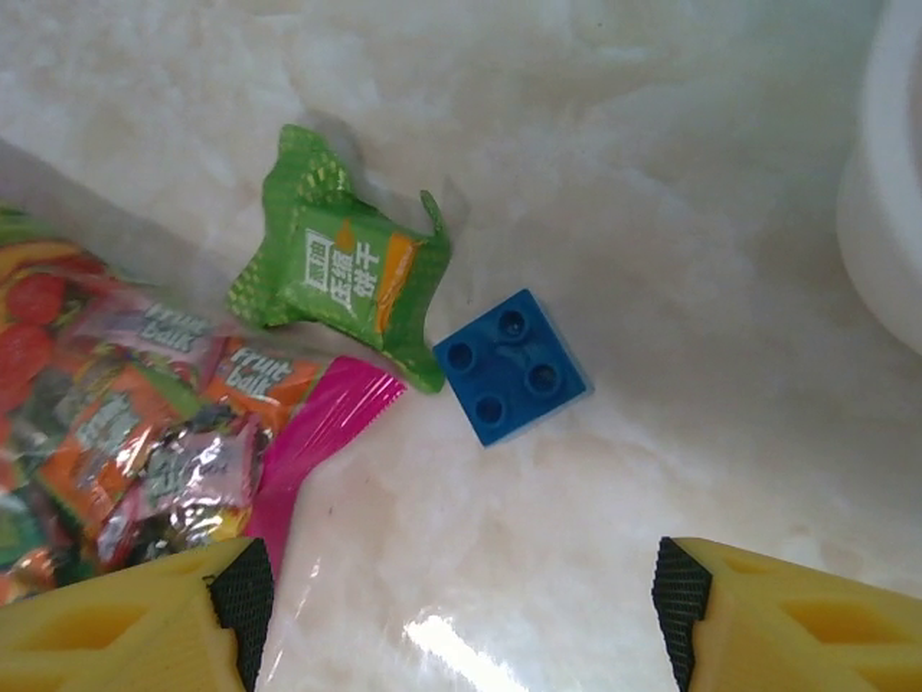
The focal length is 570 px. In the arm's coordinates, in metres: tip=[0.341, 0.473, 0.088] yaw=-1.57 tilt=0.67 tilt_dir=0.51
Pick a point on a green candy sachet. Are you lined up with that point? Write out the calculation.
Green candy sachet: pixel (347, 276)
Spot straight below the gripper: (555, 506)
Error right in the picture ≈ -0.055 m
Error up in the picture ≈ 0.067 m
Picture right, in the arm's axes = (cos(yaw), sin(yaw)) = (cos(-1.57), sin(-1.57)) = (0.001, -1.000)
Picture up, in the arm's axes = (-sin(yaw), cos(yaw)) = (1.000, 0.001)
Move = error right × picture right + error up × picture up = -0.055 × (0.001, -1.000) + 0.067 × (1.000, 0.001) = (0.067, 0.055) m
New position = tip + move = (0.341, 0.473) + (0.067, 0.055) = (0.408, 0.528) m
Distance to move = √(0.067² + 0.055²) = 0.087 m
Lined up (within 0.02 m)? 0.087 ≥ 0.02, so no
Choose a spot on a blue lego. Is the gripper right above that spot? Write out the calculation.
Blue lego: pixel (512, 368)
Spot straight below the gripper: (555, 506)
Error right in the picture ≈ -0.006 m
Error up in the picture ≈ 0.038 m
Picture right, in the arm's axes = (cos(yaw), sin(yaw)) = (cos(-1.57), sin(-1.57)) = (0.001, -1.000)
Picture up, in the arm's axes = (-sin(yaw), cos(yaw)) = (1.000, 0.001)
Move = error right × picture right + error up × picture up = -0.006 × (0.001, -1.000) + 0.038 × (1.000, 0.001) = (0.038, 0.006) m
New position = tip + move = (0.341, 0.473) + (0.038, 0.006) = (0.379, 0.479) m
Distance to move = √(0.038² + 0.006²) = 0.038 m
Lined up (within 0.02 m)? 0.038 ≥ 0.02, so no
